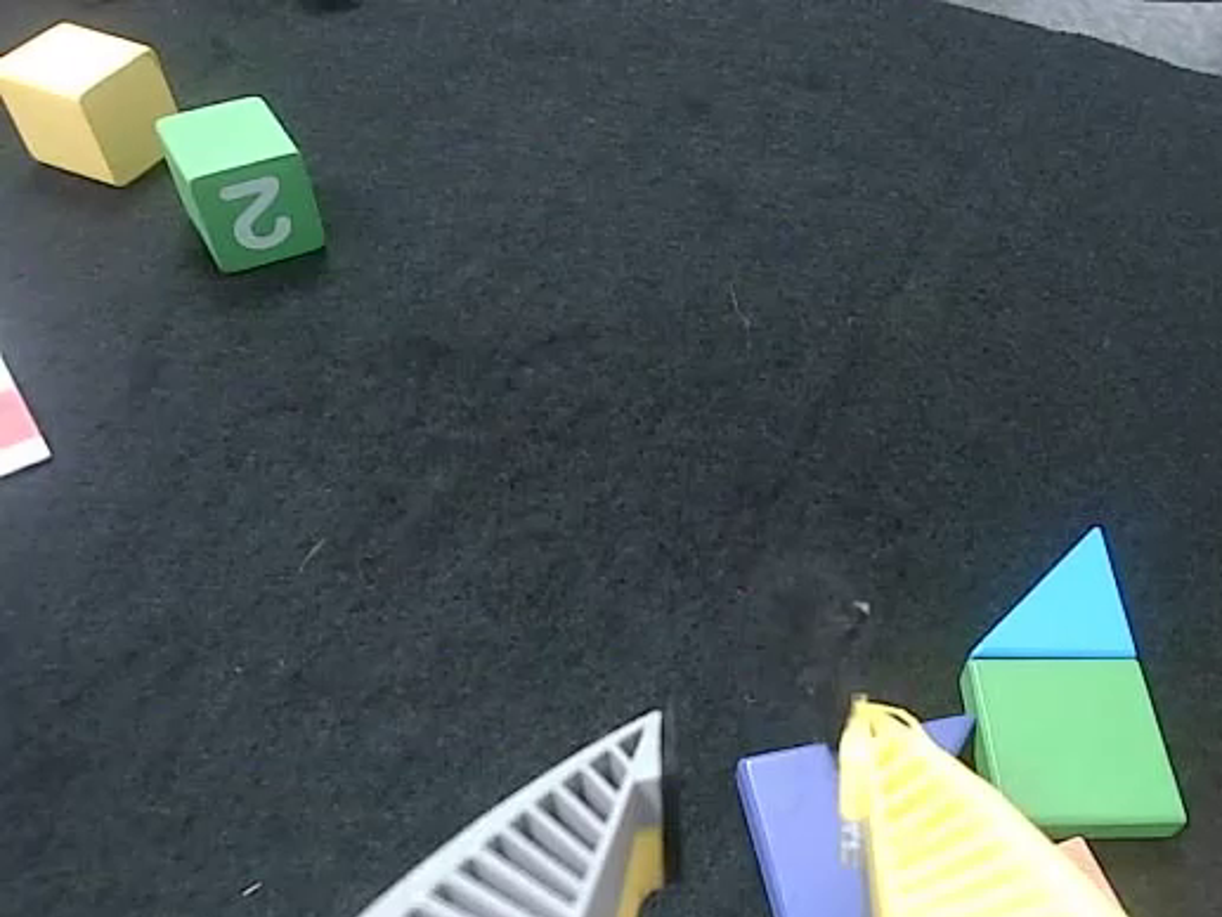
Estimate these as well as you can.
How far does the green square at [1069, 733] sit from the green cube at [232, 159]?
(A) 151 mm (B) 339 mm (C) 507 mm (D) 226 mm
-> (D) 226 mm
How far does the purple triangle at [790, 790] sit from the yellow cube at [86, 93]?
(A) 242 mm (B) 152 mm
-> (A) 242 mm
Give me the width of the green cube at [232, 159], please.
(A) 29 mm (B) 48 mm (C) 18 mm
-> (A) 29 mm
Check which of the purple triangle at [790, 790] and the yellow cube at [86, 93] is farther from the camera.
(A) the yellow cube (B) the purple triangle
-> (A) the yellow cube
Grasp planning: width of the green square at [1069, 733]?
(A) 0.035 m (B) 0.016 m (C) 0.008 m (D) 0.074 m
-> (A) 0.035 m
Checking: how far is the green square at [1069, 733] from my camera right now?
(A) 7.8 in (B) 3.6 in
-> (A) 7.8 in
